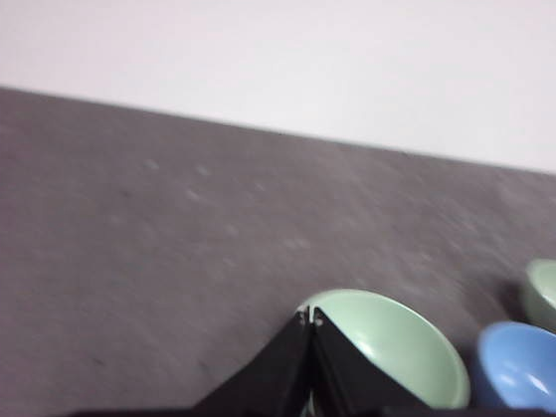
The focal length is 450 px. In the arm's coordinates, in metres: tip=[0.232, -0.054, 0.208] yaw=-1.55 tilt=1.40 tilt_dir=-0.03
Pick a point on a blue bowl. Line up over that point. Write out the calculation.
Blue bowl: at (526, 367)
Where the gripper would land: below the picture
Error right in the picture ≈ 0.268 m
Error up in the picture ≈ 0.211 m
Picture right, in the arm's axes = (cos(yaw), sin(yaw)) = (cos(-1.55), sin(-1.55)) = (0.021, -1.000)
Picture up, in the arm's axes = (-sin(yaw), cos(yaw)) = (1.000, 0.021)
Move = error right * picture right + error up * picture up = 0.268 * (0.021, -1.000) + 0.211 * (1.000, 0.021) = (0.217, -0.264) m
Target = tip + move = (0.232, -0.054) + (0.217, -0.264) = (0.449, -0.318) m
Length of the move = sqrt(0.217^2 + (-0.264)^2) = 0.342 m
Lined up before moving (within 0.02 m)? 0.342 >= 0.02, so no
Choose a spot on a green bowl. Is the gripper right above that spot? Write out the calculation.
Green bowl: at (407, 347)
Where the gripper would land: below the picture
Error right in the picture ≈ 0.137 m
Error up in the picture ≈ 0.191 m
Picture right, in the arm's axes = (cos(yaw), sin(yaw)) = (cos(-1.55), sin(-1.55)) = (0.021, -1.000)
Picture up, in the arm's axes = (-sin(yaw), cos(yaw)) = (1.000, 0.021)
Move = error right * picture right + error up * picture up = 0.137 * (0.021, -1.000) + 0.191 * (1.000, 0.021) = (0.194, -0.133) m
Target = tip + move = (0.232, -0.054) + (0.194, -0.133) = (0.426, -0.187) m
Length of the move = sqrt(0.194^2 + (-0.133)^2) = 0.235 m
Lined up (within 0.02 m)? 0.235 >= 0.02, so no
